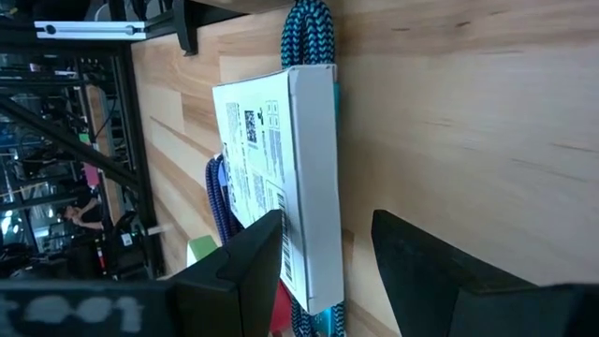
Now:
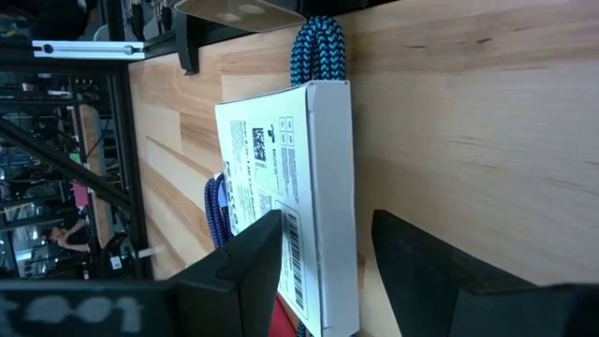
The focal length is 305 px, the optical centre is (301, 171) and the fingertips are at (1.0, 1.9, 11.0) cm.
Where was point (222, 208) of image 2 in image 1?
[222, 187]
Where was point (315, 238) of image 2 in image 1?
[300, 215]
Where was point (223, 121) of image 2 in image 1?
[219, 103]
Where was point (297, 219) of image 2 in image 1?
[284, 198]
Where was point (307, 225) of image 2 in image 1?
[292, 203]
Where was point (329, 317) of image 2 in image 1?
[314, 288]
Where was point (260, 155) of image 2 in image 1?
[252, 137]
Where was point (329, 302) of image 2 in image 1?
[314, 274]
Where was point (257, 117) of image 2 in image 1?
[248, 100]
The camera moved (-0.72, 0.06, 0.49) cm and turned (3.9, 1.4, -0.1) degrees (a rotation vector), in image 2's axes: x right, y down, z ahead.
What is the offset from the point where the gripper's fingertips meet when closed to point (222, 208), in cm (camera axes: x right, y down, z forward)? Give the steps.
Same point in image 1: (222, 187)
Lens distortion: small
With the camera's turn undone = (222, 187) rotated by (-3.9, -1.4, 0.1) degrees = (213, 208)
Disparity in x = 213 − 222 = -9 px, too small to triangulate
Depth by eye ≈ 21.3 cm
Right of the camera = (x − centre x) × depth ÷ focal length = (222 − 301) × 21.3 ÷ 305 = -5.5 cm
Down from the camera = (y − centre y) × depth ÷ focal length = (208 − 171) × 21.3 ÷ 305 = 2.6 cm
From the fingertips = (right, down, depth) − fingertips = (-5.5, 2.6, 21.3) − (1.0, 1.9, 11.0) = (-6.5, 0.7, 10.3) cm
Between the fingers? no
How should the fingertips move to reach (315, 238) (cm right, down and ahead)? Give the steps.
Same point in image 1: (300, 215)
Lens distortion: small
With the camera's turn undone = (300, 215) rotated by (-3.9, -1.4, 0.1) degrees = (292, 236)
Disparity in x = 292 − 315 = -23 px
Pixels from centre = 292 − 301 = -9 px
Depth = (focal length × move right − pixels from centre × move ahead) ÷ disparity = (305 × (-0.72) − (-9) × 0.49) ÷ (-23) = (-219.6 − (-4.41)) ÷ (-23) = -215.19 ÷ (-23) = 9.4 cm
Right of the camera = (x − centre x) × depth ÷ focal length = (315 − 301) × 9.4 ÷ 305 = 0.4 cm
Down from the camera = (y − centre y) × depth ÷ focal length = (238 − 171) × 9.4 ÷ 305 = 2.1 cm
From the fingertips = (right, down, depth) − fingertips = (0.4, 2.1, 9.4) − (1.0, 1.9, 11.0) = (-0.6, 0.2, -1.6) cm
Between the fingers? yes
